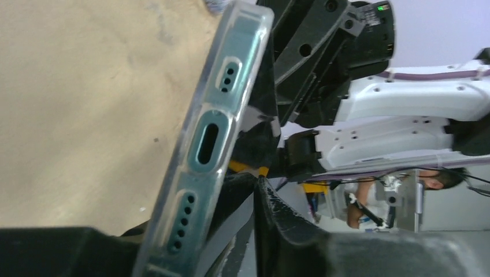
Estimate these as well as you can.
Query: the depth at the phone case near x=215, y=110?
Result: I'd estimate 2.6 inches.
